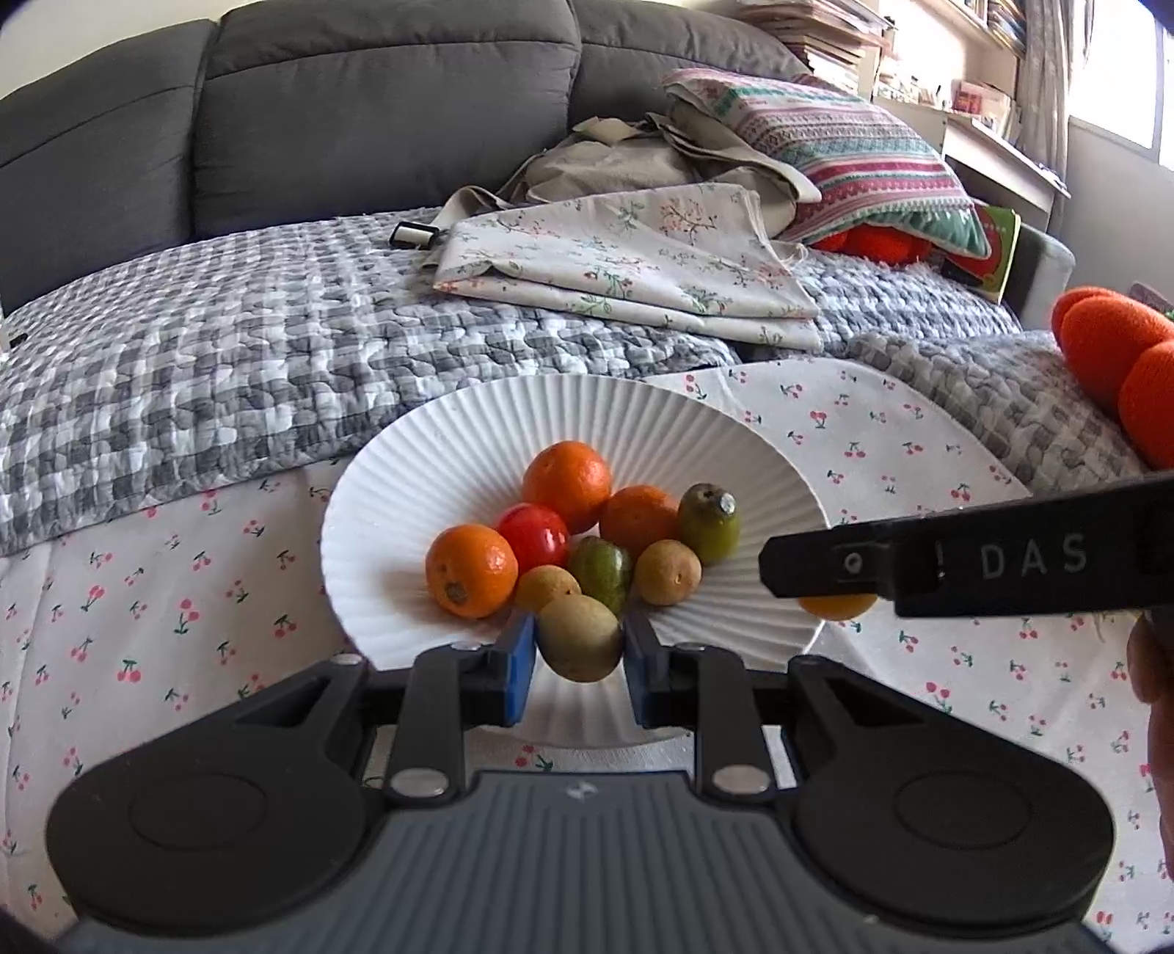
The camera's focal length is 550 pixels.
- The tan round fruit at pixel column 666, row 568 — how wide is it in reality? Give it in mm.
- 27 mm
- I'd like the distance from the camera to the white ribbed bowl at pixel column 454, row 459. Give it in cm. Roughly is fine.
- 27 cm
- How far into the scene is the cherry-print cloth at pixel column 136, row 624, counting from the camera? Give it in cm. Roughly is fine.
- 19 cm
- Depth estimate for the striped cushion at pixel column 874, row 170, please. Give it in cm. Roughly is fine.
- 48 cm
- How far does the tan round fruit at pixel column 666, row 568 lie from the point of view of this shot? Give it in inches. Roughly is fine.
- 8 in
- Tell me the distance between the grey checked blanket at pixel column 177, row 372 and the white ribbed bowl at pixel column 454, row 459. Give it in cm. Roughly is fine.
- 20 cm
